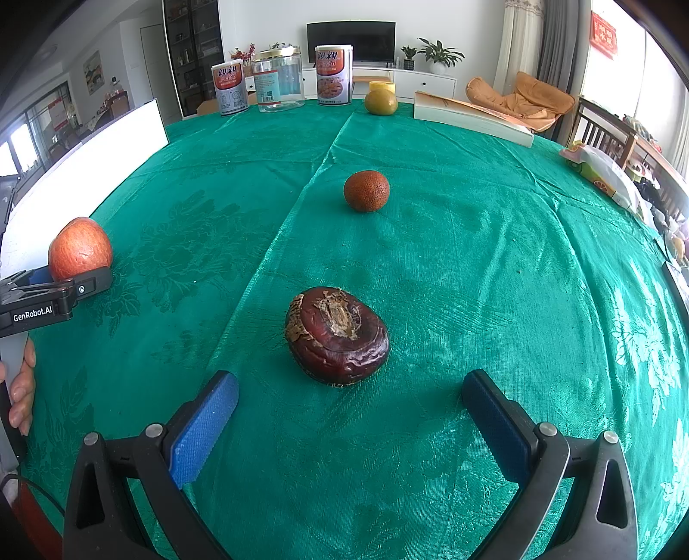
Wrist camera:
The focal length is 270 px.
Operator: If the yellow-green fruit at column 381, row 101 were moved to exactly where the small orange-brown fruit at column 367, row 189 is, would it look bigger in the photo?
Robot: yes
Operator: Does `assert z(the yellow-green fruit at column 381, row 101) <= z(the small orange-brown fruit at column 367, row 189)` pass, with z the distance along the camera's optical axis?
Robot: no
